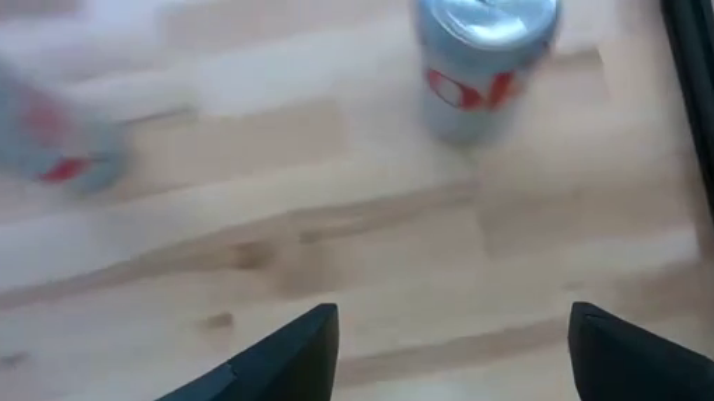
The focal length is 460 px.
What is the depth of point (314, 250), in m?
0.31
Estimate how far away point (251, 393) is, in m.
0.07
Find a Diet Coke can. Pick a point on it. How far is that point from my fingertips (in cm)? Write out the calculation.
Where the fingertips would meet: pixel (460, 330), depth ≈ 10.9 cm
Diet Coke can: pixel (39, 138), depth ≈ 24.6 cm
Ahead = object depth - fingertip depth = 24.6 - 10.9 = 13.7 cm
Right of the fingertips ≈ -21.5 cm
Down from the fingertips ≈ -8.0 cm
Total distance = √(ahead² + right² + down²) = √(13.7² + (-21.5)² + (-8.0)²) = 26.7 cm
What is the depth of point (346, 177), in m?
0.31
